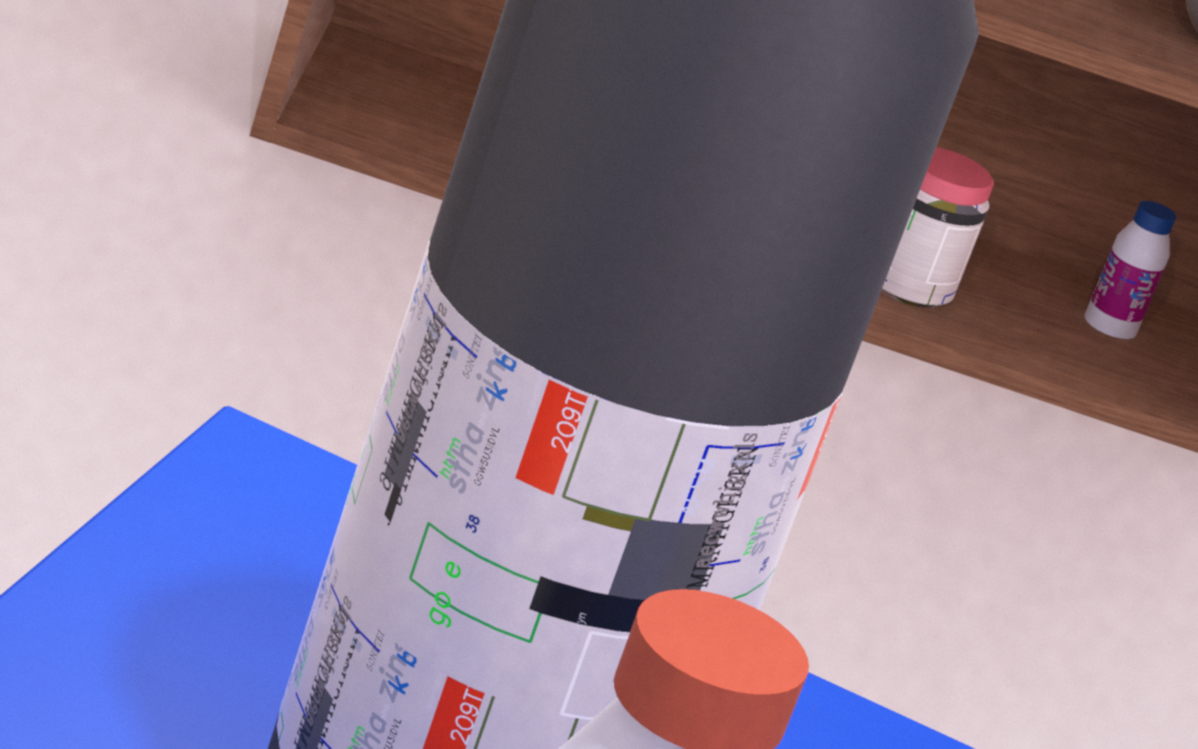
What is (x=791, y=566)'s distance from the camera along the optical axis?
2.418 m

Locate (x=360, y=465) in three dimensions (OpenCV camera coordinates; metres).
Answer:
(-0.048, 0.019, 0.757)

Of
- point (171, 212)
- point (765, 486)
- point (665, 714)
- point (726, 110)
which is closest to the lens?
point (665, 714)

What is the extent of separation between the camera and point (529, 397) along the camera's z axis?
2.330 feet

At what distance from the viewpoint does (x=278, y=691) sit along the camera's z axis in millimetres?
873

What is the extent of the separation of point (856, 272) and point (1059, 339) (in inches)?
84.20

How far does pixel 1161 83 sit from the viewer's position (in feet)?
8.677

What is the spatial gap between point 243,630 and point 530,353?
0.683 ft

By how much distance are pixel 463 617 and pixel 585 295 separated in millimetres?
75

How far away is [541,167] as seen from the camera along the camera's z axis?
0.697m

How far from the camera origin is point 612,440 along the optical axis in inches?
27.91

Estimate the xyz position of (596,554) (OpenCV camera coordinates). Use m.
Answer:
(0.000, 0.035, 0.720)

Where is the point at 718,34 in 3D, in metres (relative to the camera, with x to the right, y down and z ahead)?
(0.022, -0.061, 0.672)

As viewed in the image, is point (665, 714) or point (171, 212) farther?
point (171, 212)

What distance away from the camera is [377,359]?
2496 mm

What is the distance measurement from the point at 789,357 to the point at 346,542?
10.6 cm

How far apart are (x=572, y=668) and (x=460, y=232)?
0.089 metres

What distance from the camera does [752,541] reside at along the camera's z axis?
0.735 meters

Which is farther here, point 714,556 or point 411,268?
point 411,268

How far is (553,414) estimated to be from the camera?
27.93 inches

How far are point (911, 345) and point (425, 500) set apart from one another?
2041mm

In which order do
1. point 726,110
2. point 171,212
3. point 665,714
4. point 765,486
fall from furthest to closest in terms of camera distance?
point 171,212
point 765,486
point 726,110
point 665,714
